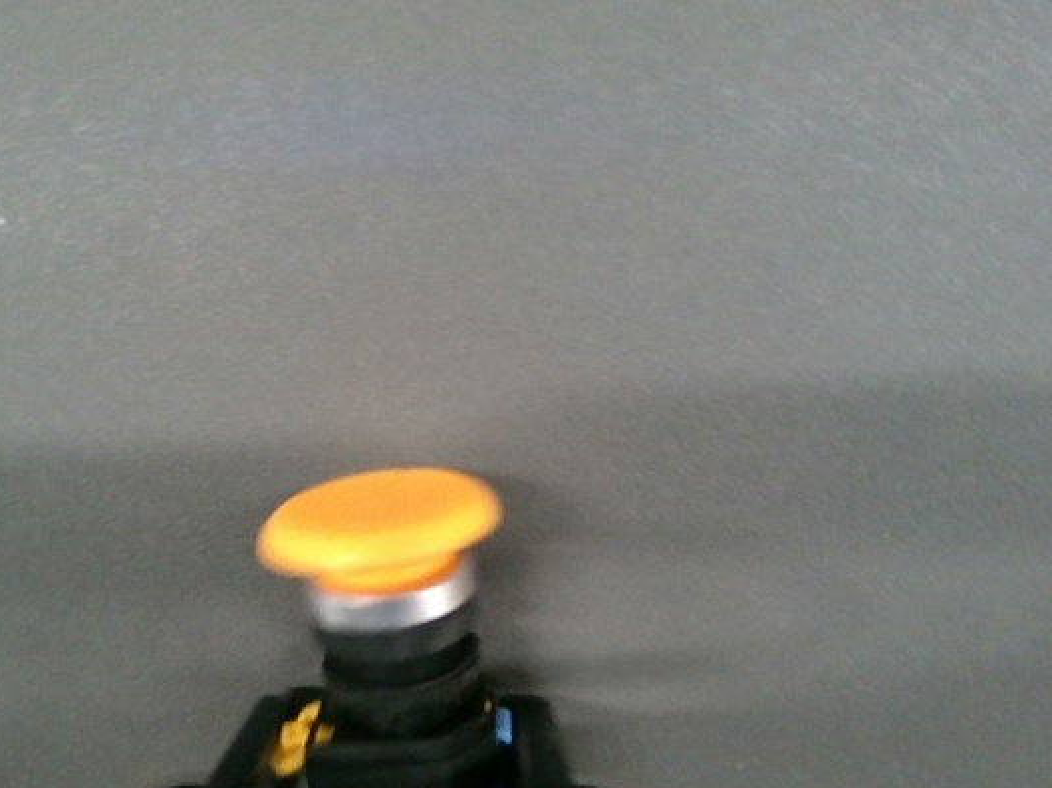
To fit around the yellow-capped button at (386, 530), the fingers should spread 39 mm.
